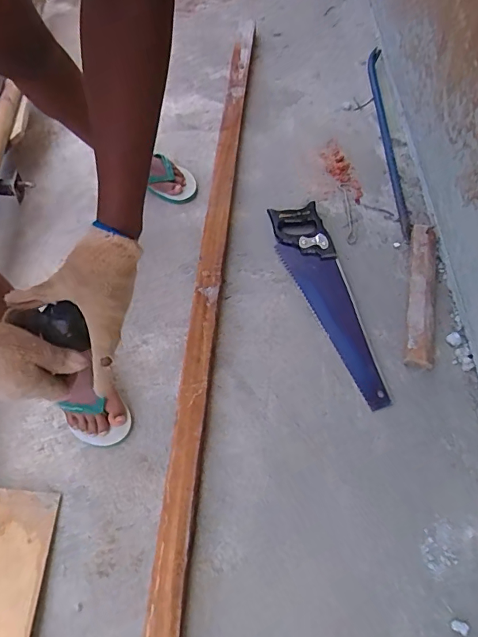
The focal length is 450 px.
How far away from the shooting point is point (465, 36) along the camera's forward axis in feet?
2.847

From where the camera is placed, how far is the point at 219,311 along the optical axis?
3.330ft

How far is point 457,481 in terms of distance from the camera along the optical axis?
2.674 ft

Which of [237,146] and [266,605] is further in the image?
[237,146]

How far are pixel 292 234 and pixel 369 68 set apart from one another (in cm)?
73.1

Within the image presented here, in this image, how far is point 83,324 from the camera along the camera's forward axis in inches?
19.35

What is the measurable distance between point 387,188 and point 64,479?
1.044 m

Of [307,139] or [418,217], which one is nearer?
[418,217]

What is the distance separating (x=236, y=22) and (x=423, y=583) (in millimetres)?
1702

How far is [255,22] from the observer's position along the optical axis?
5.140 ft

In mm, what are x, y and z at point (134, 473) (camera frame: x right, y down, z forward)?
(-198, 293, 860)

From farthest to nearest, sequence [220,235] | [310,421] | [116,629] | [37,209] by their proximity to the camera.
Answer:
[37,209] > [220,235] > [310,421] > [116,629]

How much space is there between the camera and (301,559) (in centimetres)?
76.2

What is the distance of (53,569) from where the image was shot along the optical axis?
77.3 cm

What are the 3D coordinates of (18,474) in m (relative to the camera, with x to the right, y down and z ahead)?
(-0.414, 0.292, 0.850)

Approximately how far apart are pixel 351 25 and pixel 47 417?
1599mm

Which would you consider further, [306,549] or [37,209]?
[37,209]

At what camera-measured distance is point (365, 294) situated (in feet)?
3.371

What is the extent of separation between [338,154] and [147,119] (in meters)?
0.929

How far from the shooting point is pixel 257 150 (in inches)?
51.03

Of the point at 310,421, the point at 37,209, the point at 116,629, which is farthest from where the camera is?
the point at 37,209

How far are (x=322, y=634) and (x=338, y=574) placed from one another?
0.088m

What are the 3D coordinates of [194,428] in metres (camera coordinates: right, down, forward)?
(-0.084, 0.207, 0.854)
